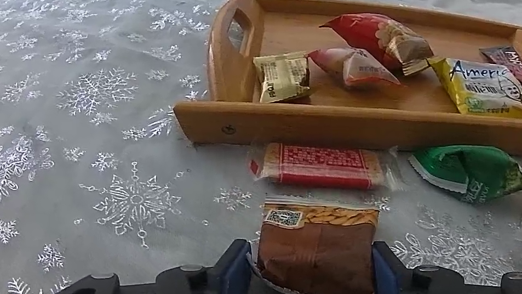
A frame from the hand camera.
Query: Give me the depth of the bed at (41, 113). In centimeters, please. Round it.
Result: 24 centimeters.
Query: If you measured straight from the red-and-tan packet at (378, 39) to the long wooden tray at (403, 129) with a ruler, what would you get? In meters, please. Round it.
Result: 0.11 meters.
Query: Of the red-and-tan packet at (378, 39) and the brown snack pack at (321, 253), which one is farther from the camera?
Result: The red-and-tan packet.
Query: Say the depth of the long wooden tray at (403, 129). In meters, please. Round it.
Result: 0.24 meters.
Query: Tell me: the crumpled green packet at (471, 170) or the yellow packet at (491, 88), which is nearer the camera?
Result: The crumpled green packet.
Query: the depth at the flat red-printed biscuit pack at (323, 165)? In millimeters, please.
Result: 219 millimeters.
